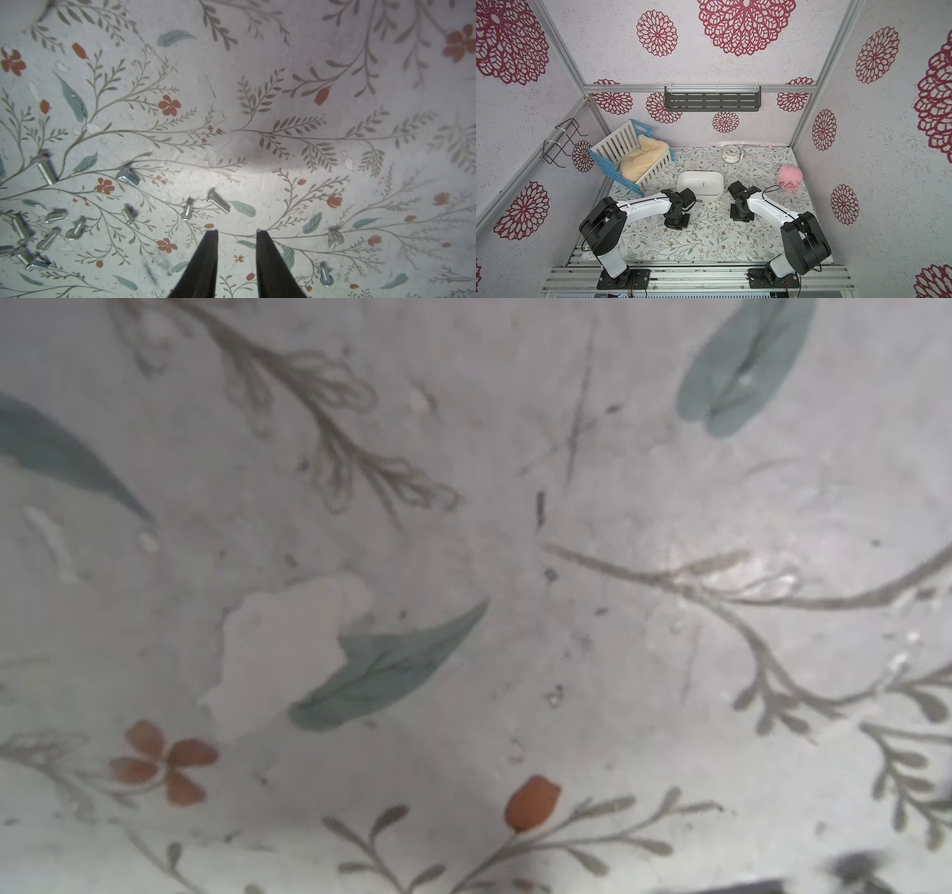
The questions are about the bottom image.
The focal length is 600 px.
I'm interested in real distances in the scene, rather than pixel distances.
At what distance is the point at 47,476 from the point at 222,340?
1.03 inches

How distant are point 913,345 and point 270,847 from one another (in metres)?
0.107

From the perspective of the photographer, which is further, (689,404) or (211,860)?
(211,860)

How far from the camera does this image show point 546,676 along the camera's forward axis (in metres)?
0.082

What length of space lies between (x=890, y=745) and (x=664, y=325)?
0.217 ft

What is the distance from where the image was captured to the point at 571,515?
7.2cm

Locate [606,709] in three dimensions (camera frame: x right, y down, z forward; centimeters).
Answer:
(1.8, 1.5, 8.4)

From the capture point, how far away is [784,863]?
94 millimetres

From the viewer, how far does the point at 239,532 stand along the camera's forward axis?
7.6 cm

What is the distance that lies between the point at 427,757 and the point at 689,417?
0.182 feet

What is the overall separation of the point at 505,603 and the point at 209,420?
0.126 ft

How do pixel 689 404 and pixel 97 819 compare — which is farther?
pixel 97 819

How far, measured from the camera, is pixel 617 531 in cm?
7.3

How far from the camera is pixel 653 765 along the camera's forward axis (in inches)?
3.44

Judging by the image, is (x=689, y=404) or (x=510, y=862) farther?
(x=510, y=862)

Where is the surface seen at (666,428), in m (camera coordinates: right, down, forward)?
(0.022, -0.018, 0.067)

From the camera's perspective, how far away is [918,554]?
0.233 ft

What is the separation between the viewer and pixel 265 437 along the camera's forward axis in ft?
0.232

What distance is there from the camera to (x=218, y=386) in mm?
69

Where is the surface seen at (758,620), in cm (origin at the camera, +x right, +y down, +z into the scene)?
(3.7, 0.3, 7.6)
